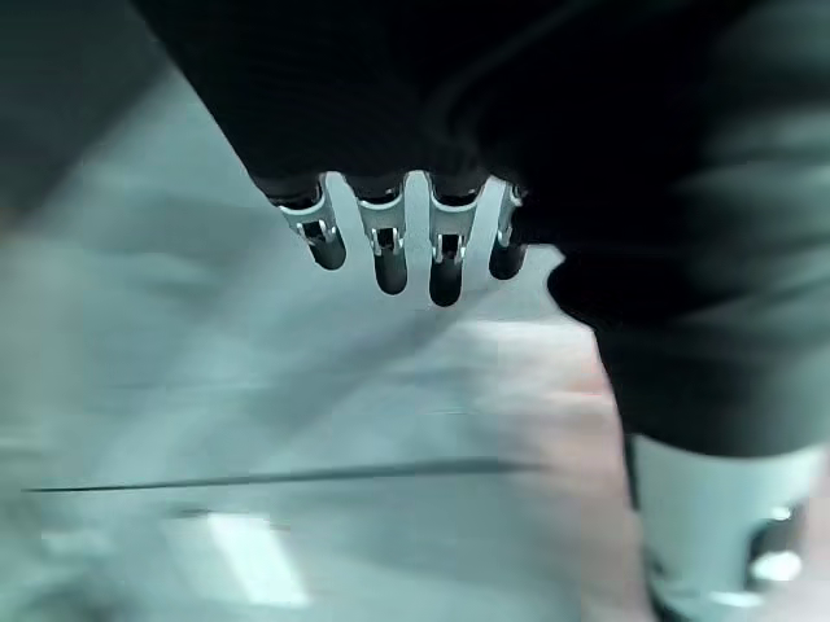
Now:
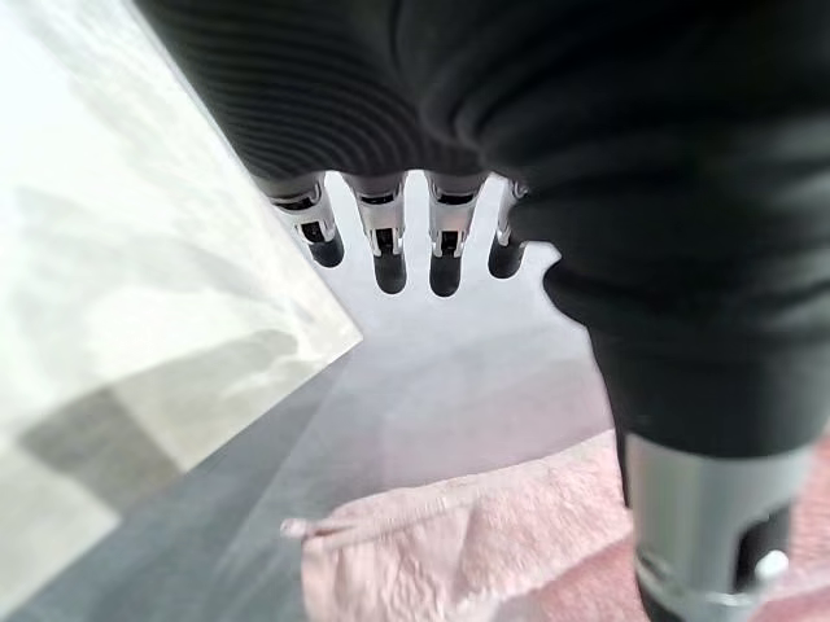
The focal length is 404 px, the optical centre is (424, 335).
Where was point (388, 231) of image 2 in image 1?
on the gripper
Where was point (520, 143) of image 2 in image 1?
on the gripper
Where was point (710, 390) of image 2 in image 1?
on the gripper
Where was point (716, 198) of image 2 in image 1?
on the gripper
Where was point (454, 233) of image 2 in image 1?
on the gripper
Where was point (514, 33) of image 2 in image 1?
on the gripper
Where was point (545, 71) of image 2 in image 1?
on the gripper
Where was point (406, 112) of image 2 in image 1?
on the gripper
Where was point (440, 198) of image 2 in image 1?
on the gripper
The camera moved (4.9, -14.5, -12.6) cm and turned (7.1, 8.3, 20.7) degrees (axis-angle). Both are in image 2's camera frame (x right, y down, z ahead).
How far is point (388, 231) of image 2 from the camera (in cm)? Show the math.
In image 1: it moves with the camera, so can't triangulate
Estimated depth ≈ 14.7 cm
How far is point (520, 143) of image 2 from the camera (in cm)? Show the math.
In image 1: it moves with the camera, so can't triangulate
Estimated depth ≈ 5.3 cm
